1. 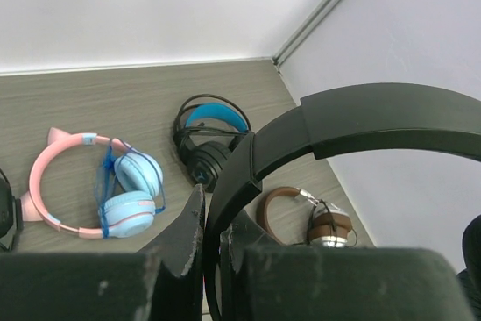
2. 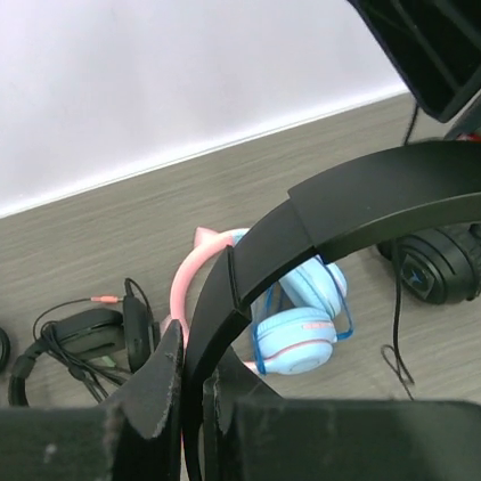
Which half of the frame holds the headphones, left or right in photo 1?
left
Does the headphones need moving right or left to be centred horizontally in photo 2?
left
